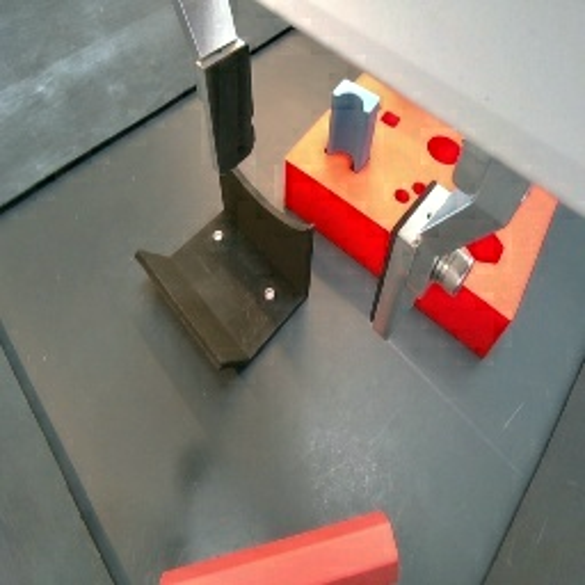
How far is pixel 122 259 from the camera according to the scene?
36.3cm

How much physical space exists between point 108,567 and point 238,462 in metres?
0.103

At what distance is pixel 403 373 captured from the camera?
31.2cm

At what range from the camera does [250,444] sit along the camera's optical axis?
28.4 cm

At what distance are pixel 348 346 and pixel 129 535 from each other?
20.6 centimetres

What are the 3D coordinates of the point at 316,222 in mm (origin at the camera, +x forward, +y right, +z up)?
(376, 32, 55)

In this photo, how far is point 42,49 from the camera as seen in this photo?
40.0 centimetres

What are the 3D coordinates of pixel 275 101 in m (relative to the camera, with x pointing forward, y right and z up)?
(0.481, -0.014, 0.194)

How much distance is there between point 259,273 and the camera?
348 mm

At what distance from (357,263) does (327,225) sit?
0.043m

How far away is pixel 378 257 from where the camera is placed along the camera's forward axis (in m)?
0.341

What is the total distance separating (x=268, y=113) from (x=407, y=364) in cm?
30.3

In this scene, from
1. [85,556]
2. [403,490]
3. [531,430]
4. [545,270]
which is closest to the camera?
[85,556]

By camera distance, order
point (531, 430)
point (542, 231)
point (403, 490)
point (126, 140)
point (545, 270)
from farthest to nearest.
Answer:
point (126, 140)
point (545, 270)
point (542, 231)
point (531, 430)
point (403, 490)

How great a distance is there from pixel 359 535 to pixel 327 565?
0.025 m

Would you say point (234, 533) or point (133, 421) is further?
point (133, 421)

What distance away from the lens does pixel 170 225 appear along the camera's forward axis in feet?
1.258

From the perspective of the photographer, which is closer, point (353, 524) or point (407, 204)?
point (353, 524)

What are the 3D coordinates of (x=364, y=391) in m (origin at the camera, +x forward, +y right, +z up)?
(0.304, 0.067, -0.064)

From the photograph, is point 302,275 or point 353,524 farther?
point 302,275

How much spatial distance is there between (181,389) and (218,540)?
0.095m

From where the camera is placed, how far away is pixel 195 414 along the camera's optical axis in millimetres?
294

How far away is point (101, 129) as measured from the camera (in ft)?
1.406
